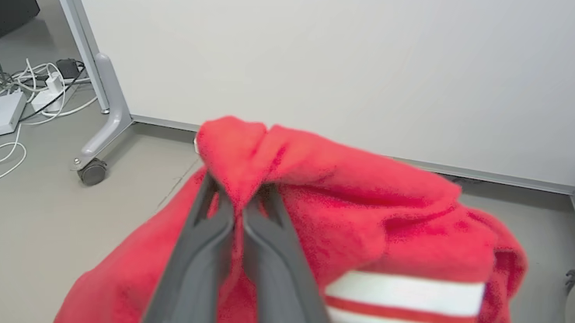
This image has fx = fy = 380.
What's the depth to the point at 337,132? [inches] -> 29.5 in
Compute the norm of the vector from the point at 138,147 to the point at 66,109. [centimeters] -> 35.5 cm
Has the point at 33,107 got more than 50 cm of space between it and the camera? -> yes
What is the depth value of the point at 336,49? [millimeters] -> 640 mm
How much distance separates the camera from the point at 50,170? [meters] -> 0.875 m
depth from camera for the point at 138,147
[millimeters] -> 929 mm
